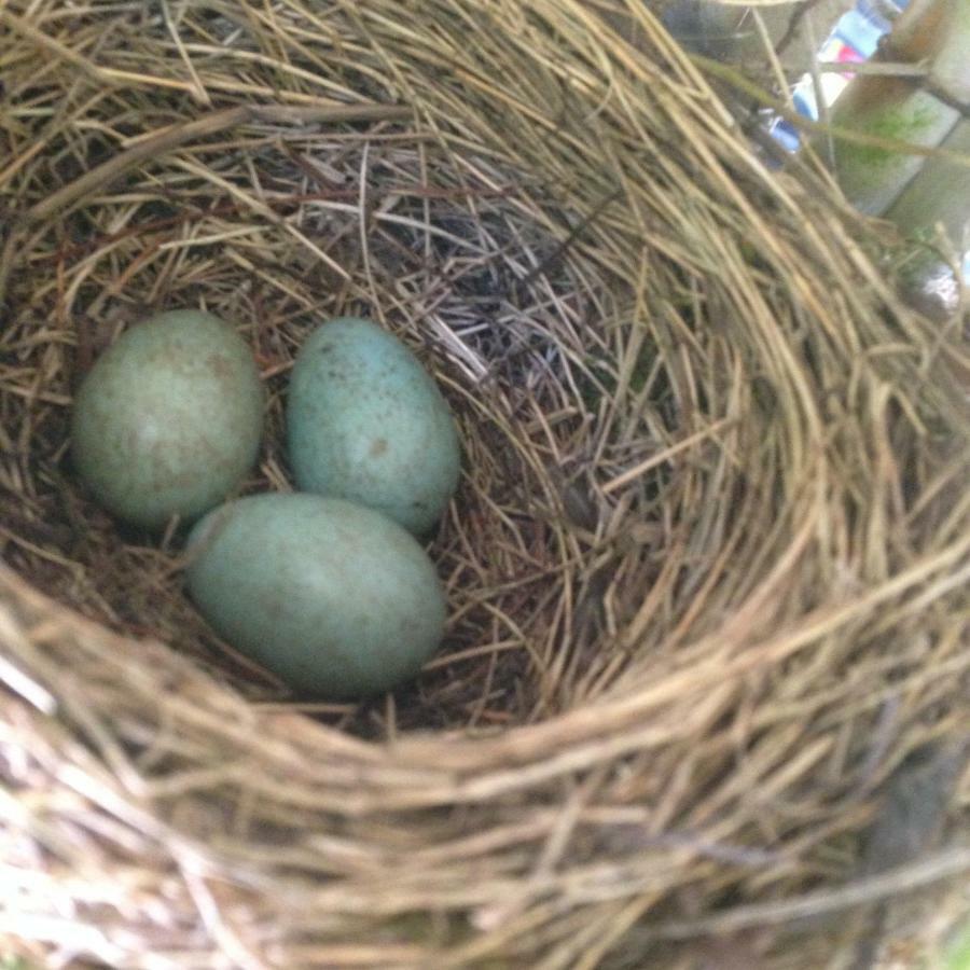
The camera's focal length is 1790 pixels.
<question>Let me know the depth of the twig at pixel (203, 130). I need it in centimetres. No need to be exact. Spell it out.</question>
<answer>Twenty-one centimetres.</answer>
<question>Let me know the depth of the egg shell at pixel (318, 593). I need it in centimetres. No need to be exact. Spell it out.</question>
<answer>Eighteen centimetres.</answer>
<question>Let me know the depth of point (396, 65). I need it in centimetres. No need to be exact. Spell it out.</question>
<answer>Twenty-one centimetres.</answer>
<question>Let me know the depth of point (61, 376). I need it in centimetres. No need to be exact. Spell it out.</question>
<answer>Twenty centimetres.</answer>
<question>Let me know the depth of point (213, 409). I need it in centimetres. No need to be exact. Spell it out.</question>
<answer>Twenty centimetres.</answer>
<question>Let me know the depth of point (82, 93). I need it in centimetres. No need to be exact. Spell it out.</question>
<answer>Twenty centimetres.</answer>
<question>Please give distance of the twig at pixel (203, 130) from the egg shell at pixel (318, 593). I need it in centimetres. No need to be exact. Spell it out.</question>
<answer>Six centimetres.</answer>
<question>Distance from point (61, 376) to point (82, 93) in centimetres? No need to be exact. Spell it out.</question>
<answer>Three centimetres.</answer>
